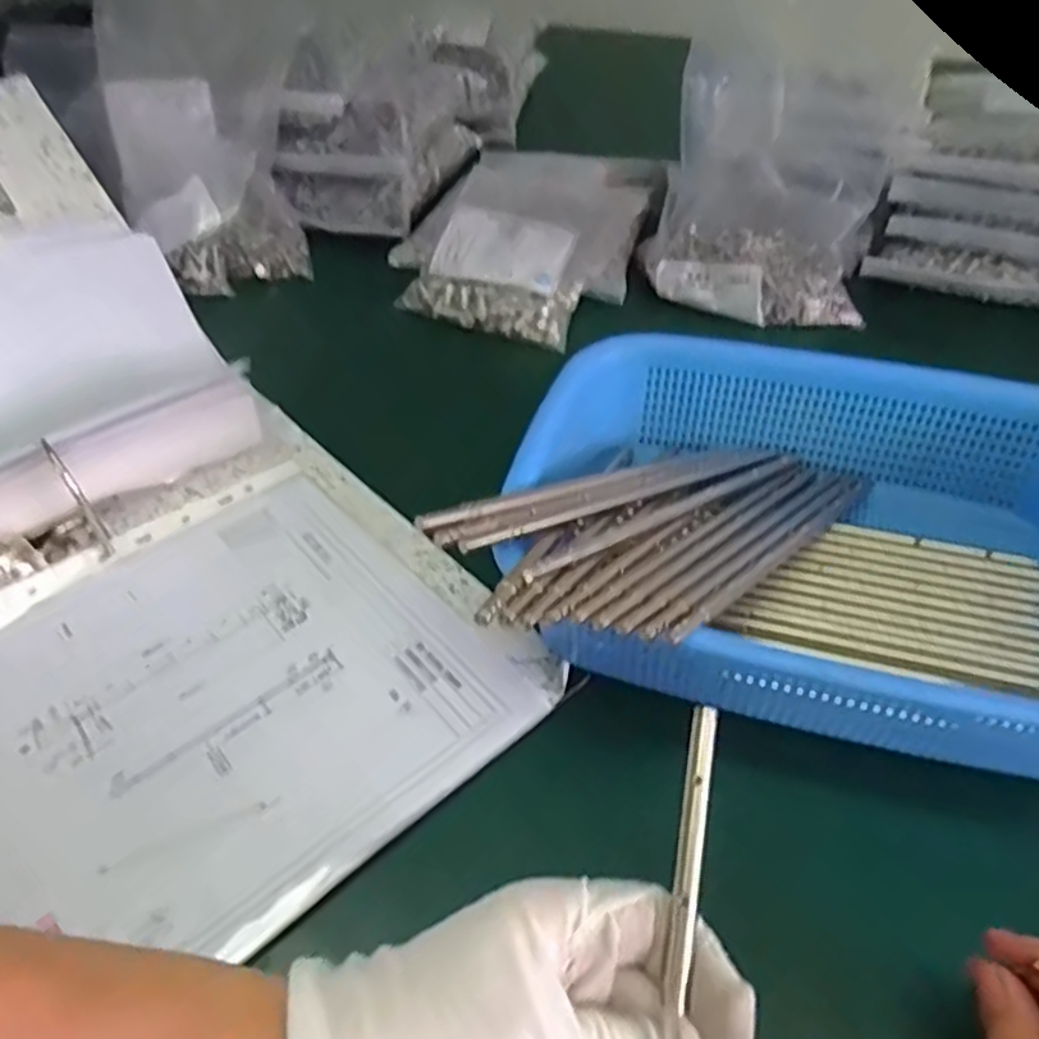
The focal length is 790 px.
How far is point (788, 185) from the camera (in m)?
0.511
